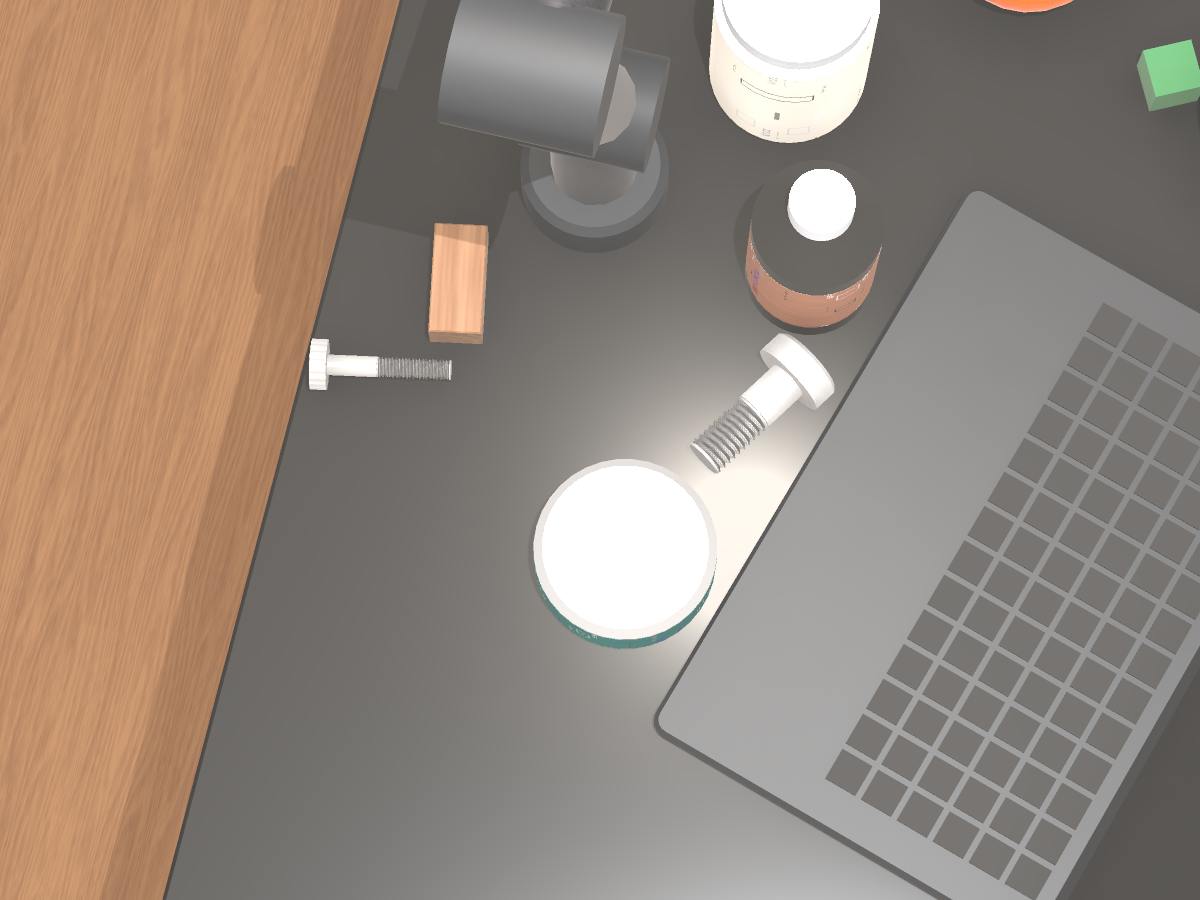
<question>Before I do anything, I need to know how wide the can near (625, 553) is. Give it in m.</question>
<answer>0.08 meters.</answer>
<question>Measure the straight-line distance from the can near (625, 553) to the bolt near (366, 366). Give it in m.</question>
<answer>0.15 meters.</answer>
